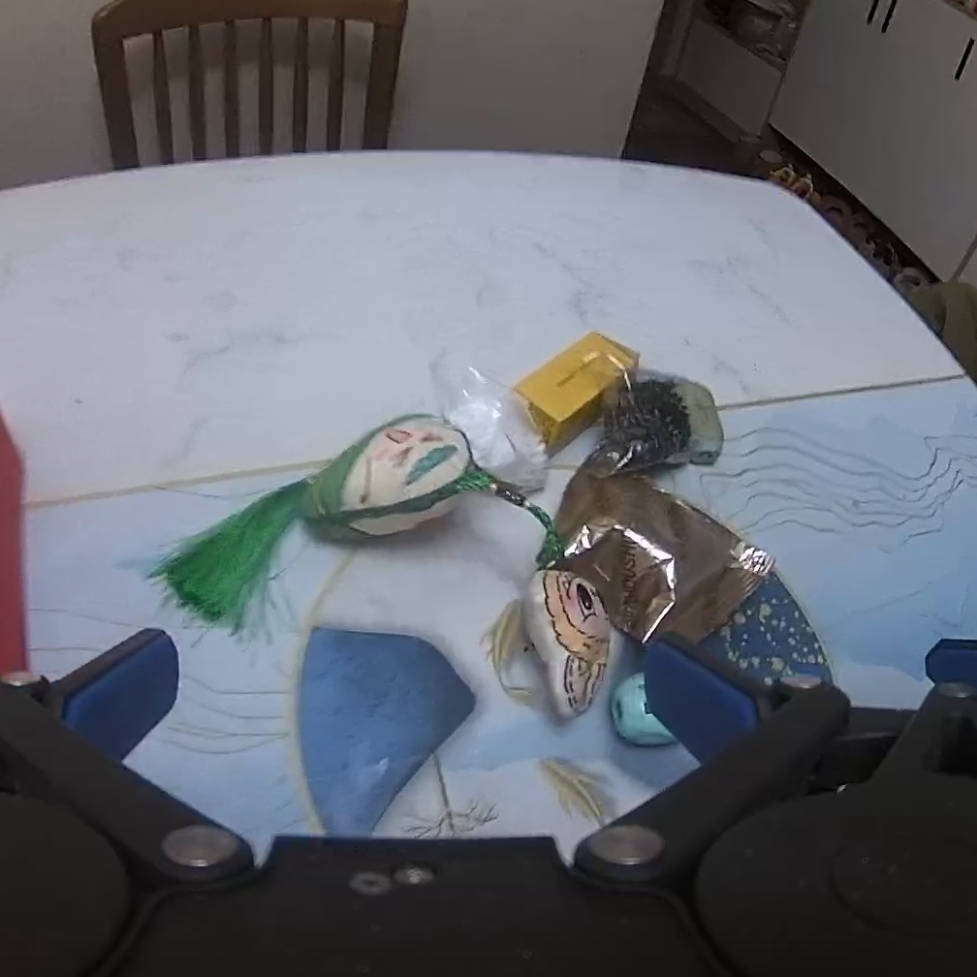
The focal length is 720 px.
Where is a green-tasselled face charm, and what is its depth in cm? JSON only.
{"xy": [395, 479], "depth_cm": 28.3}
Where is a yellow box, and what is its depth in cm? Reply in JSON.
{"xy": [563, 396], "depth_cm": 34.1}
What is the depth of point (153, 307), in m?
0.396
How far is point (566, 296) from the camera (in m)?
0.442
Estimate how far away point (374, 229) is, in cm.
46.4
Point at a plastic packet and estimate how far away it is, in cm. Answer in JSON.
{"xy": [660, 418], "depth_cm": 34.4}
